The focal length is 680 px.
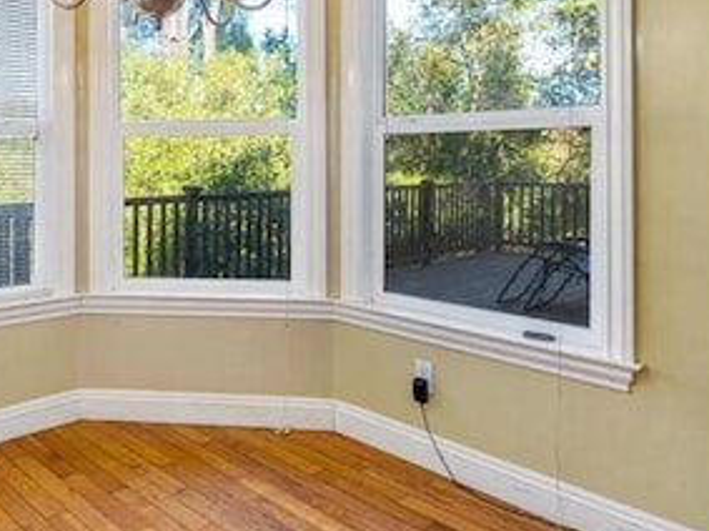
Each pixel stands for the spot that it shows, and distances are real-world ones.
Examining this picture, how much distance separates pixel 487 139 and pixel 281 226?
95 centimetres

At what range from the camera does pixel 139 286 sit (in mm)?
2982

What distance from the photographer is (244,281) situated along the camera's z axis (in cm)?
304

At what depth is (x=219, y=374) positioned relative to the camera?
3.04 meters

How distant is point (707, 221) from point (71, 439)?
2422 mm

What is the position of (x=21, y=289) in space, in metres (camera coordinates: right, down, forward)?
(-1.43, 0.11, 2.75)

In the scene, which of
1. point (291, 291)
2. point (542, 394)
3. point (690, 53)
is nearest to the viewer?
point (690, 53)

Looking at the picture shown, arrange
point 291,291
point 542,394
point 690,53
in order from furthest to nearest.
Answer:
point 291,291, point 542,394, point 690,53

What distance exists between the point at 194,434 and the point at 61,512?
74cm

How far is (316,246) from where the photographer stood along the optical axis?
298cm

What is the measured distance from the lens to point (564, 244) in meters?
2.48

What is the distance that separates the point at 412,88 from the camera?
2.75 meters

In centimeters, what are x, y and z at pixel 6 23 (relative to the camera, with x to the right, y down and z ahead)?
(-144, -100, 251)

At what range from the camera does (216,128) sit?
9.47ft

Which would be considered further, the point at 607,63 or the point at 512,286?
the point at 512,286

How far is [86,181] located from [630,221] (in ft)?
6.79

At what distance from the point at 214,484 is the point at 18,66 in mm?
1839

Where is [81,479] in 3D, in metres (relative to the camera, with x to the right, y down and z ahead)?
(-1.02, 0.78, 2.51)

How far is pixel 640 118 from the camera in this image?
2.20 meters

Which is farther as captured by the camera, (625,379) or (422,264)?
(422,264)

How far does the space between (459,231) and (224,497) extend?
1.29m

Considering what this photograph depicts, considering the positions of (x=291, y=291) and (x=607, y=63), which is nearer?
(x=607, y=63)

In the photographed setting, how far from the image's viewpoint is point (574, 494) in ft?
8.16
